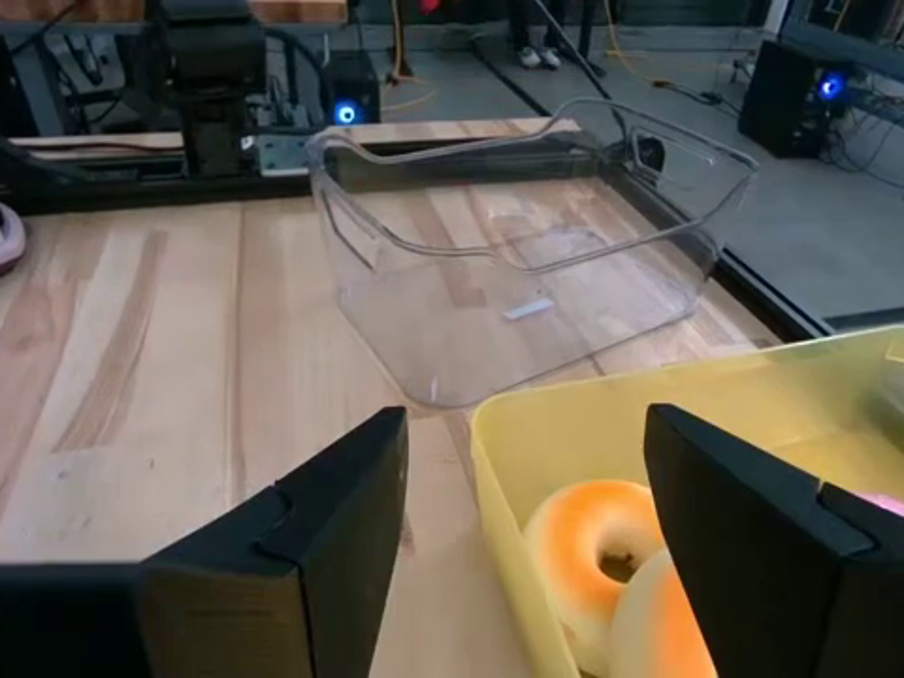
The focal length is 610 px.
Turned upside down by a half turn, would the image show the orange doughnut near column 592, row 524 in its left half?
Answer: Yes.
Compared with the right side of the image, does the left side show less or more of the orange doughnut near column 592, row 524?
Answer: Less.
